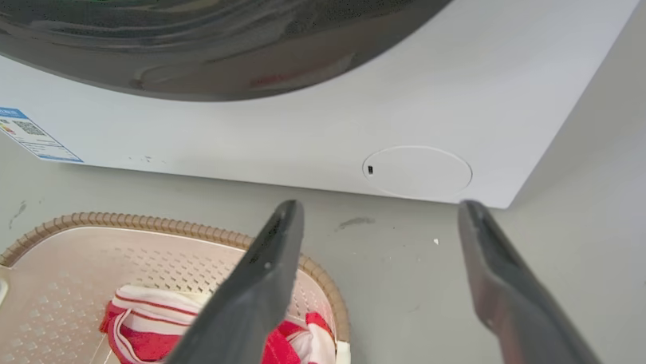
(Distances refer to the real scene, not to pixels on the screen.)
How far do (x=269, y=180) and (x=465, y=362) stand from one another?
302mm

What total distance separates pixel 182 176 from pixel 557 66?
46.8 cm

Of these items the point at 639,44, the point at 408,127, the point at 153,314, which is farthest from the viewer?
the point at 639,44

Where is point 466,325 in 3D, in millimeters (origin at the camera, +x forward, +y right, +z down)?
(398, 150, 151)

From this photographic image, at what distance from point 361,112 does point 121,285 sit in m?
0.316

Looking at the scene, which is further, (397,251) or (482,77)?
(397,251)

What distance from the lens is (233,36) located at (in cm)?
24.8

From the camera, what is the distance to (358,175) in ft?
1.429

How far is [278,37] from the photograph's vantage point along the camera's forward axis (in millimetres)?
237

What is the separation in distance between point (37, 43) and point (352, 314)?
356 millimetres

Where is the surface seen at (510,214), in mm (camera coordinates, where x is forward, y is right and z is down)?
(453, 225, 39)

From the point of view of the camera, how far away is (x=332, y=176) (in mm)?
452

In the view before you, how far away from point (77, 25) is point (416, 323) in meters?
0.387

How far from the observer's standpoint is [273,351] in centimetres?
34.2

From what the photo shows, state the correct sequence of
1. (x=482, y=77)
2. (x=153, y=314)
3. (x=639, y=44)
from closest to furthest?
(x=482, y=77) → (x=153, y=314) → (x=639, y=44)

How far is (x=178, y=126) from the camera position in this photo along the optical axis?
42.7 cm

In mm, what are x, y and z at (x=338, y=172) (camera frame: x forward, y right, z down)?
(442, 17, -11)

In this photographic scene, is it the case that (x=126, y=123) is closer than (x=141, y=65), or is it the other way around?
(x=141, y=65)

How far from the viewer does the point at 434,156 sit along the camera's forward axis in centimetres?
37.2

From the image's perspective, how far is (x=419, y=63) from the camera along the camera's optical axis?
278mm

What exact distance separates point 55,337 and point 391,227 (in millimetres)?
357

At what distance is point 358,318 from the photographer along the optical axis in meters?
0.421

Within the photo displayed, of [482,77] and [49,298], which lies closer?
[482,77]
